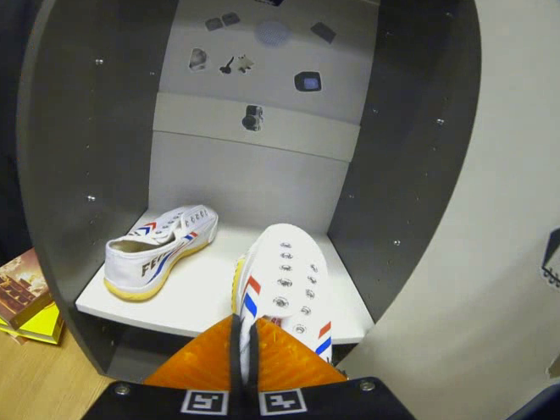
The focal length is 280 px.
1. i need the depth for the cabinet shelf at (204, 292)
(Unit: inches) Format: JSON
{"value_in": 12.0}
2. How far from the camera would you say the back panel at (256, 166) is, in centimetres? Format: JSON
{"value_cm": 46.3}
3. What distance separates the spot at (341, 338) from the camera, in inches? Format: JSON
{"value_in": 10.8}
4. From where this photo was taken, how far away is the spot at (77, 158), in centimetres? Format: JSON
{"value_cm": 21.1}
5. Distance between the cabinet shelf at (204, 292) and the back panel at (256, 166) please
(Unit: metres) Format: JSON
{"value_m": 0.257}
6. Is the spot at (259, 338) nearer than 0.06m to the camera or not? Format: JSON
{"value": false}
